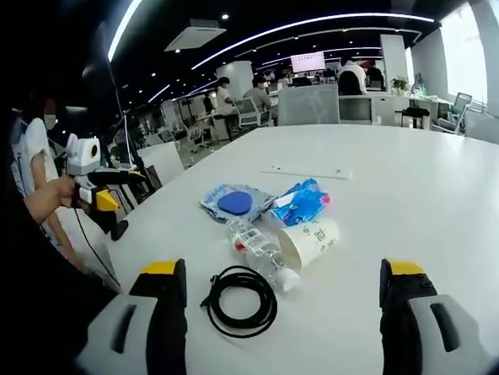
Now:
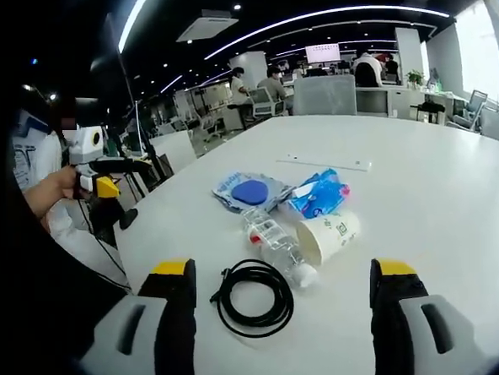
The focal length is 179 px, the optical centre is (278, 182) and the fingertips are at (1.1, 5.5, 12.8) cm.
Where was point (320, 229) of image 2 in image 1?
[300, 236]
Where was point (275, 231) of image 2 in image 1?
[258, 239]
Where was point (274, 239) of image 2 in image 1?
[258, 246]
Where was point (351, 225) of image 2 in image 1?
[330, 231]
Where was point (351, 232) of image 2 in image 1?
[329, 238]
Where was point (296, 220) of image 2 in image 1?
[278, 229]
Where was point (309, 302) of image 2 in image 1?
[292, 305]
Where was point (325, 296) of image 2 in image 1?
[307, 300]
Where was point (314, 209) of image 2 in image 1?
[295, 217]
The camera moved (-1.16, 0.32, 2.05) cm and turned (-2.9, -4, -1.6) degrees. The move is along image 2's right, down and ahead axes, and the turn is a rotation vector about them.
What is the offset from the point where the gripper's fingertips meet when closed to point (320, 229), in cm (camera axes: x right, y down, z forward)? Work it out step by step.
In image 1: (300, 236)
Lens distortion: too large to triangulate
Estimated depth ≈ 23.8 cm
Right of the camera ≈ 5.9 cm
Down from the camera ≈ 6.7 cm
Offset = (right, down, depth) − fingertips = (5.9, 6.7, 23.8) − (1.1, 5.5, 12.8) = (4.8, 1.2, 11.0) cm
Between the fingers? no
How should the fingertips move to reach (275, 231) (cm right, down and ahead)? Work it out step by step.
In image 1: (258, 239)
Lens distortion: small
Corrected for the turn = (258, 239) rotated by (2.9, 4, 1.6) degrees = (269, 228)
Disparity in x = 269 − 275 = -6 px, too small to triangulate
Estimated depth ≈ 27.1 cm
Right of the camera ≈ -0.5 cm
Down from the camera ≈ 7.7 cm
Offset = (right, down, depth) − fingertips = (-0.5, 7.7, 27.1) − (1.1, 5.5, 12.8) = (-1.6, 2.2, 14.3) cm
Between the fingers? no
